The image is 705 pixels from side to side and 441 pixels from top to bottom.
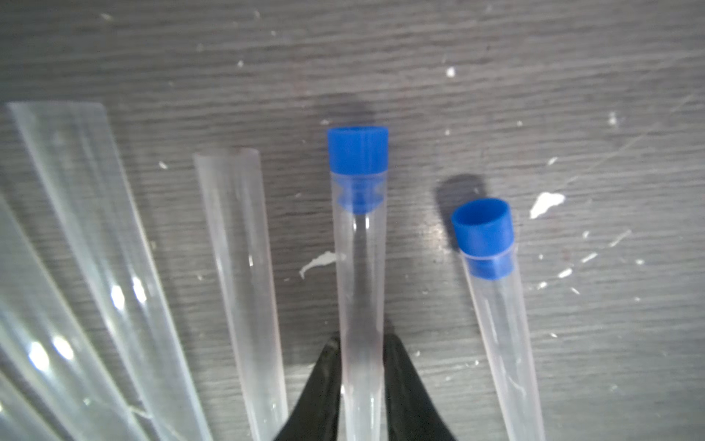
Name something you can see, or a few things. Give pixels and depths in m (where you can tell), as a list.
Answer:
- open-mouthed tube (235,248): 0.079 m
- stubby bright blue plastic stopper (358,150)

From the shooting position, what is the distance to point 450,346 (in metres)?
0.098

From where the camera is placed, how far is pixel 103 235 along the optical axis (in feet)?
0.255

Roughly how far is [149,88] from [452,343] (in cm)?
12.7

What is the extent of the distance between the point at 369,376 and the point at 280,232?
58mm

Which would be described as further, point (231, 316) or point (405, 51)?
point (231, 316)

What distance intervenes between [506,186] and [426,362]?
2.83 inches

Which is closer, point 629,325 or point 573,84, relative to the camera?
point 573,84

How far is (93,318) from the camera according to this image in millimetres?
88

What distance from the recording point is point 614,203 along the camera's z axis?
0.080 metres

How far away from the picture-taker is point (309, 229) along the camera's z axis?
0.080 meters

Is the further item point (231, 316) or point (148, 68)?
point (231, 316)

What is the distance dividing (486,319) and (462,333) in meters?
0.010

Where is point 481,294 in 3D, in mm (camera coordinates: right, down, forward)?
(46, 27, 89)

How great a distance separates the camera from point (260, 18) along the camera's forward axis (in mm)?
60

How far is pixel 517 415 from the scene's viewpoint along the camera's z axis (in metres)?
0.112

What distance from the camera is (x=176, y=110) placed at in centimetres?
6.7

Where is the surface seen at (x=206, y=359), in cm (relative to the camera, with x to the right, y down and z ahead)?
(-5.9, 5.3, 9.6)
